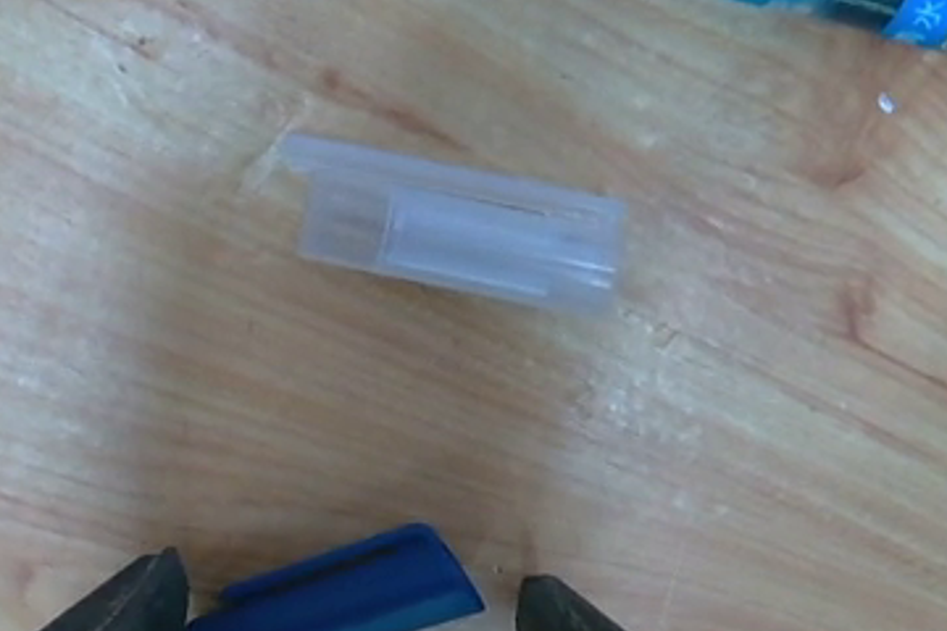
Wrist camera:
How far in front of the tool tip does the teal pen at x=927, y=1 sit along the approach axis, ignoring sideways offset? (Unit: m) 0.035 metres
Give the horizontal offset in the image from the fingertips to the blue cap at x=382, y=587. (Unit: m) 0.005 metres right
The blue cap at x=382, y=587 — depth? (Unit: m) 0.144 metres
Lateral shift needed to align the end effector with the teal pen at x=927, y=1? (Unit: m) 0.066 metres right
